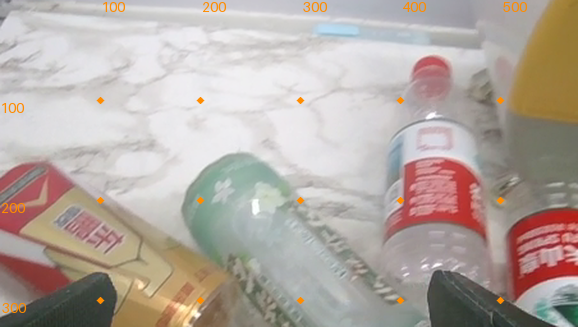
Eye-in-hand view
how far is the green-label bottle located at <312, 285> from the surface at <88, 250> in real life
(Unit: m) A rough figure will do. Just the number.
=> 0.11
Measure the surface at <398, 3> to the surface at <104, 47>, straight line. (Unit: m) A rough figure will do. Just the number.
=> 0.28
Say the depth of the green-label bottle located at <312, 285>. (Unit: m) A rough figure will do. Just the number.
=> 0.28
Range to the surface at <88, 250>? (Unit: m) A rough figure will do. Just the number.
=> 0.27
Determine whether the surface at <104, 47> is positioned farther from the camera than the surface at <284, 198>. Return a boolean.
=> true
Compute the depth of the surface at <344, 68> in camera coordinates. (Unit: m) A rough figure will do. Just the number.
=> 0.51
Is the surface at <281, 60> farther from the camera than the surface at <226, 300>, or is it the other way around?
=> surface at <281, 60>
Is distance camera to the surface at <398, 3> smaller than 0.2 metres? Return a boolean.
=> false
